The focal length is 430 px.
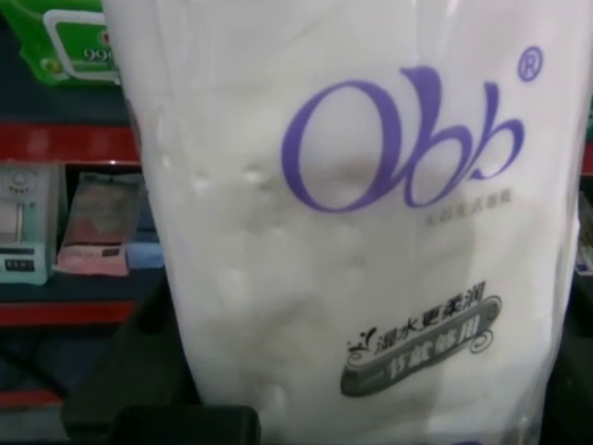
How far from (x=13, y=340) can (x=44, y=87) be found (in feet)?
2.841

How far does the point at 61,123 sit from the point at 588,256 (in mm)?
949

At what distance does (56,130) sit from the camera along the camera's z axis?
1.352 ft

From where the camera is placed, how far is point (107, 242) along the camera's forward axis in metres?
0.801

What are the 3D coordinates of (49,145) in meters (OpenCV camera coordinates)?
(-0.232, -0.072, 0.419)

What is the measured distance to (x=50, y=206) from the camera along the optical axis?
77.6cm

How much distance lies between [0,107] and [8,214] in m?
0.400

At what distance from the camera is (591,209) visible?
928 mm

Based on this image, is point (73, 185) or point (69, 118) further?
point (73, 185)

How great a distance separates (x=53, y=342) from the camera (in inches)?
42.43

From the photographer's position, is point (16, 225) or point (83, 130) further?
point (16, 225)

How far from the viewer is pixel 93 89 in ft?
1.449

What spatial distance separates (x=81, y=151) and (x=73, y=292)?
0.442m

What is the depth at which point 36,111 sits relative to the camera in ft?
1.376

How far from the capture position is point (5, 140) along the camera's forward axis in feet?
1.370

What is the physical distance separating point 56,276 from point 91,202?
0.147 metres

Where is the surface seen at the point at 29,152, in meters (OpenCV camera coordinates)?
(-0.253, -0.066, 0.423)

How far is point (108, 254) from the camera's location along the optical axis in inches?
31.17

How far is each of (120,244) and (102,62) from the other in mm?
452

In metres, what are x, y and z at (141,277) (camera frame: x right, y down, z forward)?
(-0.275, 0.100, 0.788)

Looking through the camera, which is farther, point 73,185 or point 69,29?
point 73,185
